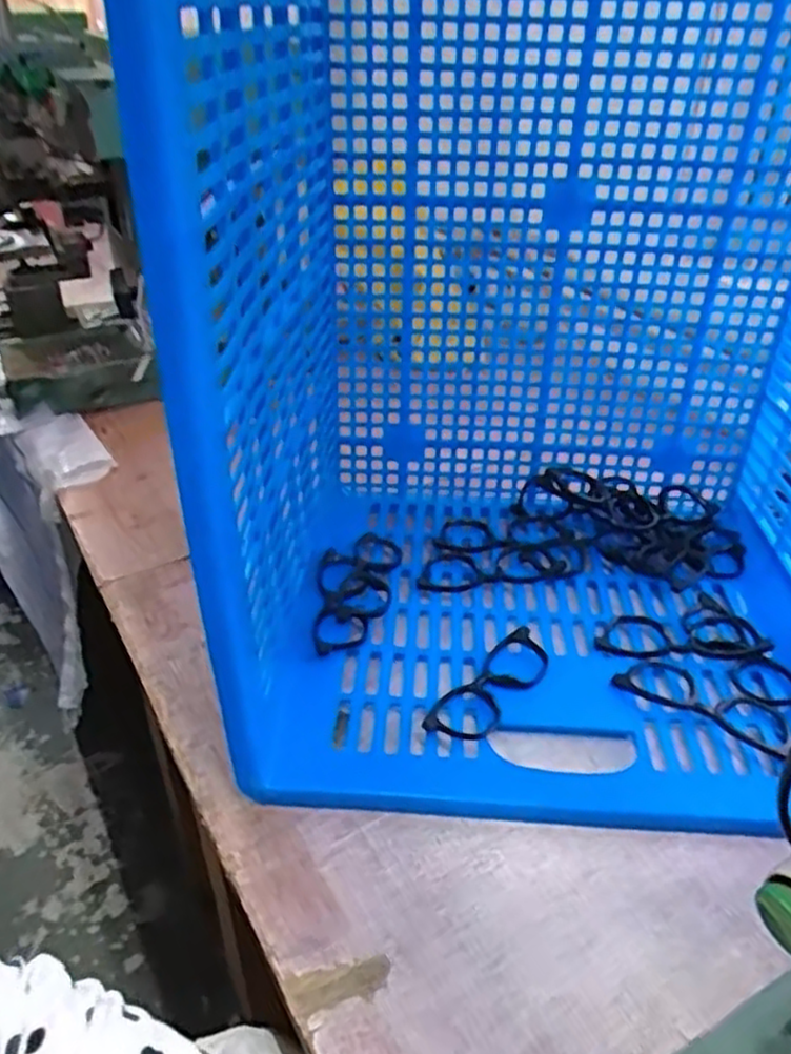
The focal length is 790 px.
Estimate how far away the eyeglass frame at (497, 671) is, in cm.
63.0
